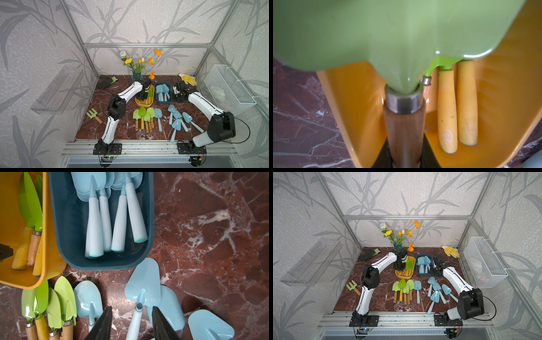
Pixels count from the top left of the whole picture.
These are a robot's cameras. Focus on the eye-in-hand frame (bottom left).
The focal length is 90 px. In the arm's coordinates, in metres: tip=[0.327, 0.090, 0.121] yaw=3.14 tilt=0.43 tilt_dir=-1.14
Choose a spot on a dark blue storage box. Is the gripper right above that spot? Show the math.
Dark blue storage box: at (65, 230)
Going straight down, the gripper lands at: (142, 278)
Error right in the image ≈ -0.139 m
Error up in the image ≈ 0.090 m
Image right, in the arm's axes = (cos(yaw), sin(yaw)) = (cos(3.14), sin(3.14)) = (-1.000, 0.002)
Image up, in the arm's axes = (-sin(yaw), cos(yaw)) = (-0.002, -1.000)
Move = error right × image right + error up × image up = -0.139 × (-1.000, 0.002) + 0.090 × (-0.002, -1.000) = (0.139, -0.090) m
New position = tip + move = (0.327, 0.090) + (0.139, -0.090) = (0.466, 0.000) m
Distance to move = √(0.139² + (-0.090)²) = 0.166 m
Lined up (within 0.02 m)? 0.166 ≥ 0.02, so no
